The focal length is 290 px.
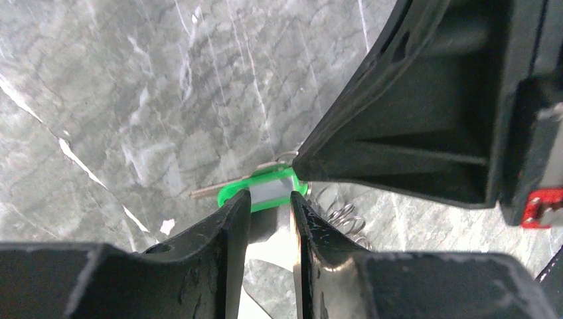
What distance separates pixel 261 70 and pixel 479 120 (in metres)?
0.105

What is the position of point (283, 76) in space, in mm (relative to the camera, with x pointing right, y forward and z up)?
(1, 159, 47)

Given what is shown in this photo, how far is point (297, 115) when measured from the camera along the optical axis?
0.165 meters

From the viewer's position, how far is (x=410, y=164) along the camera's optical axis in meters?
0.114

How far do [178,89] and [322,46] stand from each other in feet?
0.277

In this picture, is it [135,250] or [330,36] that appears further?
[330,36]

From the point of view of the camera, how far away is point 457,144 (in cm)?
9.3

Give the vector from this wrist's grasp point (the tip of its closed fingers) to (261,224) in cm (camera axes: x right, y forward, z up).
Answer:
(-0.5, 1.4, -1.9)

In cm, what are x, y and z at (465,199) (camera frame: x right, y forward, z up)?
(6.6, 10.1, -1.4)

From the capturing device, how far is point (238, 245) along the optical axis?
11.2 cm

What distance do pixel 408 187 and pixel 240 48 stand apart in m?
0.106

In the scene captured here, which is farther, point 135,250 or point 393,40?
point 135,250

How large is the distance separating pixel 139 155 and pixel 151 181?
0.045ft

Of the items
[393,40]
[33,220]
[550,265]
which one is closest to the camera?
[393,40]

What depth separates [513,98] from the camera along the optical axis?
6.9 centimetres

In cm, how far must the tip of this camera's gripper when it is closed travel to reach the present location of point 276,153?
2.6

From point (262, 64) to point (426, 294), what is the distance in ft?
0.470

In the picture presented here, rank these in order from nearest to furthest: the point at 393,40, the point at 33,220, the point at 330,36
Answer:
1. the point at 393,40
2. the point at 33,220
3. the point at 330,36

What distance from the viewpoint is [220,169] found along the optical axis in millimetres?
153

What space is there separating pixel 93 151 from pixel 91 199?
0.074 feet

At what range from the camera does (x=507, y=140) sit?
0.078 m

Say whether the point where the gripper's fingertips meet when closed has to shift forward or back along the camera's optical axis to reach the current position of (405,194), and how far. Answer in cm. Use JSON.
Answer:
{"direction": "back", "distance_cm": 3.3}

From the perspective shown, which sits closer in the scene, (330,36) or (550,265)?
(330,36)

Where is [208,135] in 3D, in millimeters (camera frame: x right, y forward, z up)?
(-38, 149, 13)

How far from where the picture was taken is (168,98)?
5.54 inches

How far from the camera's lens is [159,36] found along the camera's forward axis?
13.7 centimetres

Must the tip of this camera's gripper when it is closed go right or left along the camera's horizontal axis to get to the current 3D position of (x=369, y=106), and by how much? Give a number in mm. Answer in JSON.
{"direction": "right", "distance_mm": 37}
